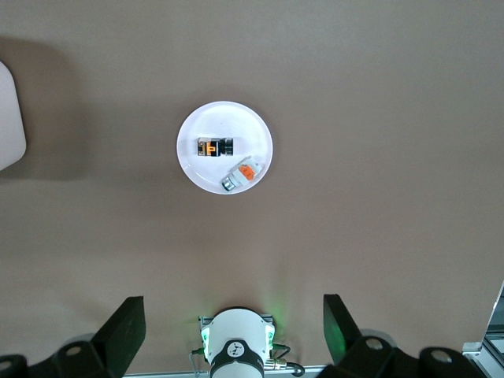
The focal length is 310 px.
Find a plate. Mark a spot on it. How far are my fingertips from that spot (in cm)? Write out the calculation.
Where the fingertips would meet: pixel (233, 301), depth ≈ 16.4 cm
Plate: pixel (221, 118), depth ≈ 57.8 cm
Ahead = object depth - fingertip depth = 57.8 - 16.4 = 41.4 cm
Right of the fingertips ≈ -5.0 cm
Down from the fingertips ≈ -19.6 cm
Distance = √(ahead² + right² + down²) = √(41.4² + (-5.0)² + (-19.6)²) = 46.1 cm
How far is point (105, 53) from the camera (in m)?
0.532
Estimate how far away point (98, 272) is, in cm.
70.8
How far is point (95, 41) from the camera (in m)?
0.525
